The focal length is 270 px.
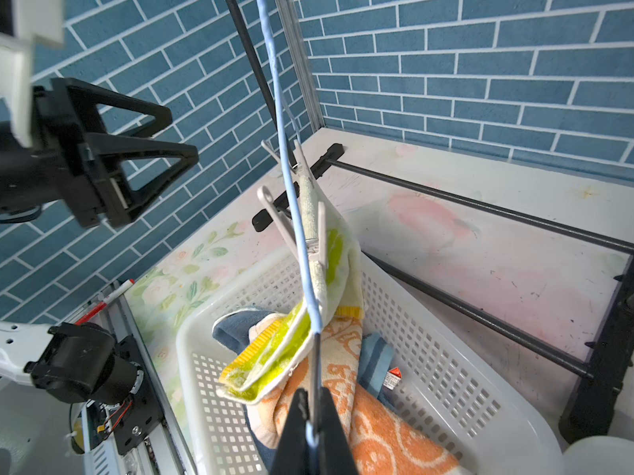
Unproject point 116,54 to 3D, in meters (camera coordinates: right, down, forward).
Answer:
(-0.398, -0.337, 0.522)

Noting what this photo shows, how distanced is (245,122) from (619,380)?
824 millimetres

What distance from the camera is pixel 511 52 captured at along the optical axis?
474 millimetres

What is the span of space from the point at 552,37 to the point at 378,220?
1.194 ft

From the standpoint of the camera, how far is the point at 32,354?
316mm

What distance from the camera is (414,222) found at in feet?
1.685

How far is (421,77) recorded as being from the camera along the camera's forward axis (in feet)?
1.984

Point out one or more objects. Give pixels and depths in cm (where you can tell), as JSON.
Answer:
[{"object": "basket", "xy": [434, 323], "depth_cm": 27.6}, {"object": "hanger", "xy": [276, 74]}]

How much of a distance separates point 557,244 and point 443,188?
0.200 m

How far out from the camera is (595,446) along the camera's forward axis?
21.8 cm

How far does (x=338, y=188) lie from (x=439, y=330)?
431 millimetres

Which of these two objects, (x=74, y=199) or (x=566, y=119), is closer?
(x=74, y=199)

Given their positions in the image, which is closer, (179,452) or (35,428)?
(179,452)

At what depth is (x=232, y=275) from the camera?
55.1cm

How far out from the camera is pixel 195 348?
356 millimetres

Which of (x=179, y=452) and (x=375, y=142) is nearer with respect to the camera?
(x=179, y=452)

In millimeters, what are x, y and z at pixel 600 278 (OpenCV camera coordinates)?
(372, 50, 365)

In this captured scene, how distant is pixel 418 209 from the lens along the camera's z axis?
1.751ft
